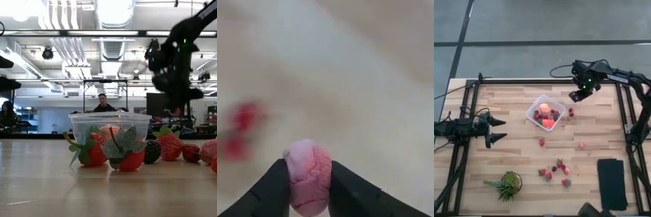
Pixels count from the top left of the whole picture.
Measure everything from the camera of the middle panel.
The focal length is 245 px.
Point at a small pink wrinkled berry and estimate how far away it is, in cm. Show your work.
Location: (308, 175)
Endpoints: (305, 139), (316, 215)
Apparent span = sqrt((316 - 305)^2 + (215 - 139)^2) = 77 px
Physical span: about 3.1 cm
Distance from the camera = focal length * physical span / apparent span = 245 * 3.1 / 77 = 9.9 cm
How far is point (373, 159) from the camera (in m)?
0.18
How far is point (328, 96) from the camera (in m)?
0.17
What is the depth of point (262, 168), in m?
0.20
